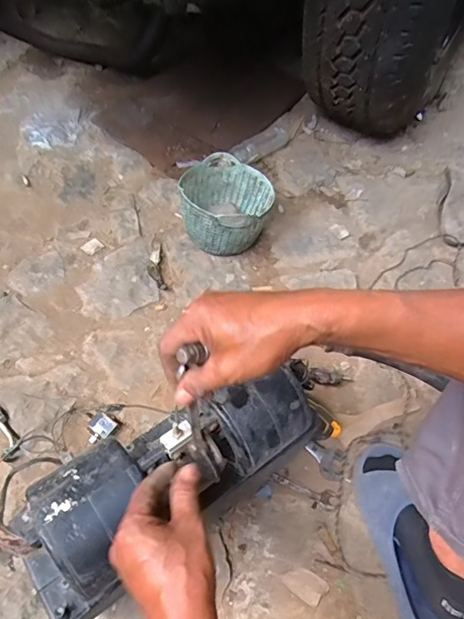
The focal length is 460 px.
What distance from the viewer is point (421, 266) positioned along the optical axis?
99.8 centimetres

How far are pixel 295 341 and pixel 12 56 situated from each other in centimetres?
135.6

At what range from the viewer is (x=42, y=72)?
1244mm

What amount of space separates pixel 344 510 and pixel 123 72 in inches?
48.32

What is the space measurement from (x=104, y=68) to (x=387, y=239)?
0.90m

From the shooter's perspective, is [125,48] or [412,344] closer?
[412,344]

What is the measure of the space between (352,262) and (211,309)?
729mm

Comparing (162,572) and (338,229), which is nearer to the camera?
(162,572)

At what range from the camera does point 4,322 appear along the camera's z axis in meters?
0.86

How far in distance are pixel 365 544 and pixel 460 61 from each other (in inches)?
53.86

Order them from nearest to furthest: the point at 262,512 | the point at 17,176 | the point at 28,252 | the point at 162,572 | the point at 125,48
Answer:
the point at 162,572
the point at 262,512
the point at 28,252
the point at 17,176
the point at 125,48

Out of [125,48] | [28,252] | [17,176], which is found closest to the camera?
[28,252]

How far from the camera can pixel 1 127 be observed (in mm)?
1138

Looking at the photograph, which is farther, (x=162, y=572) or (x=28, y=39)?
(x=28, y=39)

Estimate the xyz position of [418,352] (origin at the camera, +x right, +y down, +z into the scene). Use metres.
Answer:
(0.137, 0.031, 0.338)

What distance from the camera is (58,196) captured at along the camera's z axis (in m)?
1.04

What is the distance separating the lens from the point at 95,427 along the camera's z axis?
2.503 ft

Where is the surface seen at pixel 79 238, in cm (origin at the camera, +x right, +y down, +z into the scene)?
(-32.8, -15.3, 99.0)

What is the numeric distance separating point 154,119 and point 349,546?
3.422 feet

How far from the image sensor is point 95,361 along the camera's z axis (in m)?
0.85

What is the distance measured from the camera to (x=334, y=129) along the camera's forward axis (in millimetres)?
1204

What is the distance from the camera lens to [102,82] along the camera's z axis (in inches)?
49.28

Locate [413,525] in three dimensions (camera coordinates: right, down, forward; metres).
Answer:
(0.245, 0.292, 0.622)
